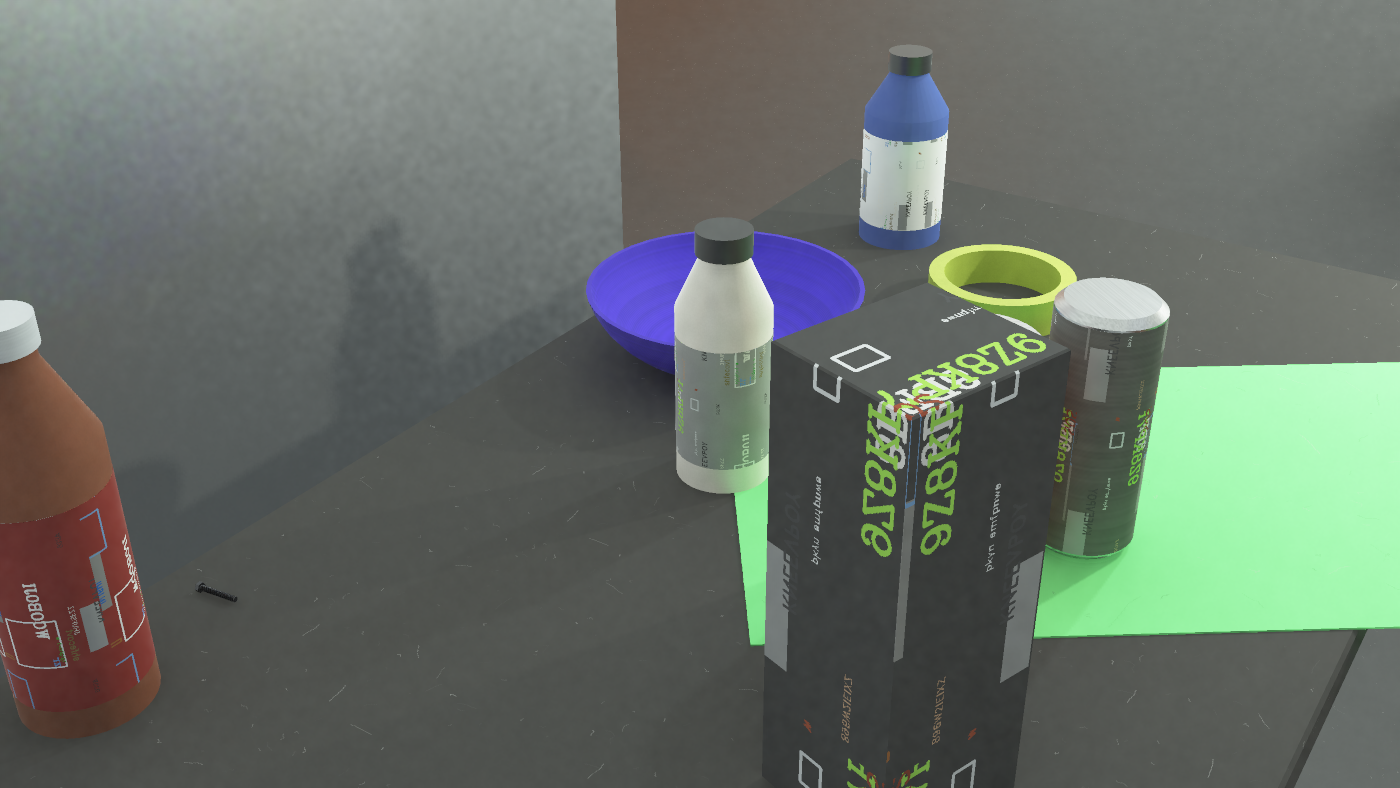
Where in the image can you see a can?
(1104, 411)

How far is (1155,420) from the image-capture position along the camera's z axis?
0.876 m

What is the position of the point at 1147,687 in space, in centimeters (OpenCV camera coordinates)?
(19.9, 13.1, 67.5)

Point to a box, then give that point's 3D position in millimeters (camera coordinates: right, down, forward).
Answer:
(906, 543), at (69, 50, 504)

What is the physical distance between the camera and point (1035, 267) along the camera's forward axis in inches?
40.30

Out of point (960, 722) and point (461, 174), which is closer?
point (960, 722)

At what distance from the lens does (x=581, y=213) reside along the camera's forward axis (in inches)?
54.37

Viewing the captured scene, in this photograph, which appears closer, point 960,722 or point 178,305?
point 960,722

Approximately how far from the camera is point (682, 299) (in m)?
0.776

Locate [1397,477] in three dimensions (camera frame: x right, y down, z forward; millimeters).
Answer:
(378, 45, 822)

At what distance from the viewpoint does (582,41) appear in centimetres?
131.3

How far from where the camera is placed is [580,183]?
1.367m

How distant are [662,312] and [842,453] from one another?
477 mm

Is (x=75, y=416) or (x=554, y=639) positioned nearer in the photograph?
(x=75, y=416)

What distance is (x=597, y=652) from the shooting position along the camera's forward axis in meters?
0.698

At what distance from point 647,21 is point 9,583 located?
3893 millimetres

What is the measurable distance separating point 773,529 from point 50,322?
23.02 inches

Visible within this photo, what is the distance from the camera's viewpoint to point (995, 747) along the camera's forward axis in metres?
0.597

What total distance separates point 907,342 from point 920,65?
1.836 feet
